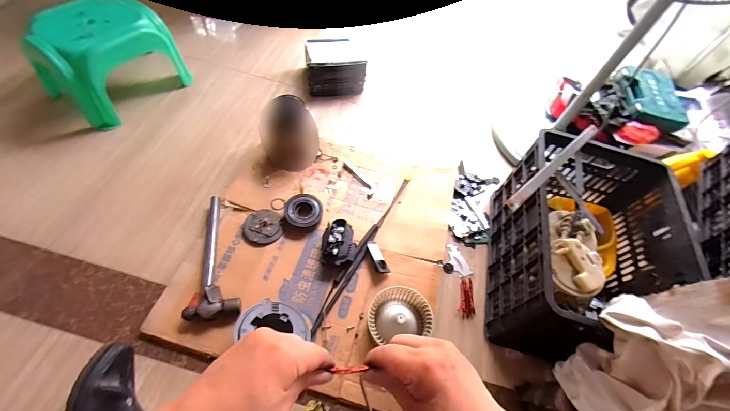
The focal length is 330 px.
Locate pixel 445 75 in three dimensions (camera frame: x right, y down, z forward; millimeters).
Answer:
(345, -557, 1409)

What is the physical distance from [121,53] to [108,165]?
0.33 meters

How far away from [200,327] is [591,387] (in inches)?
30.99

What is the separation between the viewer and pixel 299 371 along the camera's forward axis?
26.6 cm

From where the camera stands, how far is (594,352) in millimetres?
635

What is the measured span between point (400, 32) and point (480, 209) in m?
0.86

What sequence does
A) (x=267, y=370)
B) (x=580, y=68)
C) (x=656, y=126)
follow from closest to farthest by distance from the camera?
(x=267, y=370), (x=656, y=126), (x=580, y=68)

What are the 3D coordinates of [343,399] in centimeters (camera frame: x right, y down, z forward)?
(-4.6, 41.5, 70.4)

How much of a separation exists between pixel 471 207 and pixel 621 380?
548mm

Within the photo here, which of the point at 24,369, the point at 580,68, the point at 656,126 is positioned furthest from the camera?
the point at 580,68

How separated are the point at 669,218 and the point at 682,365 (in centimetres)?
38.0

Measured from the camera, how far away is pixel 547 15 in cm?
129.2

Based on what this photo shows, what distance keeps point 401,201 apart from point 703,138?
1089 millimetres

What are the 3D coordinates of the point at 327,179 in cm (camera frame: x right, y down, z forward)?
(-11.8, -7.9, 101.8)

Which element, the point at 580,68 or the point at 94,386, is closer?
the point at 94,386

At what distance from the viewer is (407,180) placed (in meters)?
1.03

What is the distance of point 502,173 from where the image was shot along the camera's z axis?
1.12m

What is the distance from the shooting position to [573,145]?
776mm

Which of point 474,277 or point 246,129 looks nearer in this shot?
point 474,277

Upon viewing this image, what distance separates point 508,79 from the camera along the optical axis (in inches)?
53.23

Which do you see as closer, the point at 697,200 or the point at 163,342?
the point at 163,342

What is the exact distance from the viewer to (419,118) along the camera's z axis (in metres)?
1.28

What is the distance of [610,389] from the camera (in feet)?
1.90
